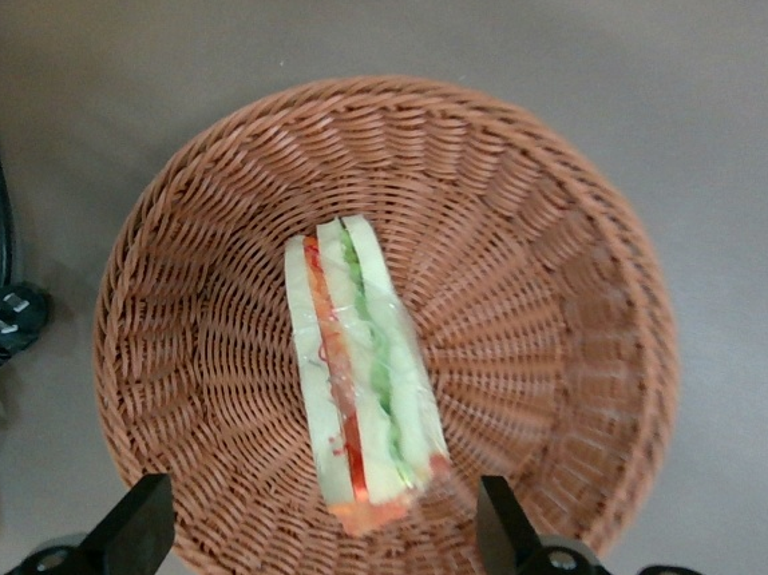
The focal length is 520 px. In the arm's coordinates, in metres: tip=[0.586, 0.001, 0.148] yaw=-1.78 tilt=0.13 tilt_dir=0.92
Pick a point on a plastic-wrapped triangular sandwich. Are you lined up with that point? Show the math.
Plastic-wrapped triangular sandwich: at (361, 377)
Where the gripper would land: (354, 425)
Error right in the picture ≈ 0.003 m
Error up in the picture ≈ 0.020 m
Picture right, in the arm's axes = (cos(yaw), sin(yaw)) = (cos(-1.78), sin(-1.78)) = (-0.208, -0.978)
Picture up, in the arm's axes = (-sin(yaw), cos(yaw)) = (0.978, -0.208)
Move = error right × picture right + error up × picture up = 0.003 × (-0.208, -0.978) + 0.020 × (0.978, -0.208) = (0.019, -0.007) m
New position = tip + move = (0.586, 0.001) + (0.019, -0.007) = (0.605, -0.006) m
Length of the move = √(0.019² + (-0.007)²) = 0.02025 m
Lined up (within 0.02 m)? 0.02025 ≥ 0.02, so no
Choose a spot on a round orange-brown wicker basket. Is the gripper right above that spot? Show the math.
Round orange-brown wicker basket: at (204, 245)
Where the gripper would land: (354, 425)
Error right in the picture ≈ -0.095 m
Error up in the picture ≈ 0.080 m
Picture right, in the arm's axes = (cos(yaw), sin(yaw)) = (cos(-1.78), sin(-1.78)) = (-0.208, -0.978)
Picture up, in the arm's axes = (-sin(yaw), cos(yaw)) = (0.978, -0.208)
Move = error right × picture right + error up × picture up = -0.095 × (-0.208, -0.978) + 0.080 × (0.978, -0.208) = (0.098, 0.076) m
New position = tip + move = (0.586, 0.001) + (0.098, 0.076) = (0.684, 0.077) m
Length of the move = √(0.098² + 0.076²) = 0.124 m
Lined up (within 0.02 m)? 0.124 ≥ 0.02, so no
